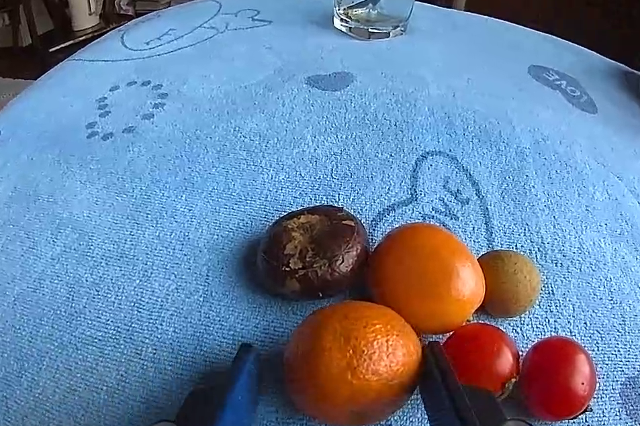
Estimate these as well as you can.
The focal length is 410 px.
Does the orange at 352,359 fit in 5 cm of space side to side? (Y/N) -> Y.
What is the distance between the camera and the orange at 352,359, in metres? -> About 0.102 m.
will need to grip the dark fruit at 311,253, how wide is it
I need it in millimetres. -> About 38 mm.
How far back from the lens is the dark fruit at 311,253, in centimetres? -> About 13.6 cm.
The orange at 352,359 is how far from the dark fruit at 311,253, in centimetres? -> About 4.5 cm.
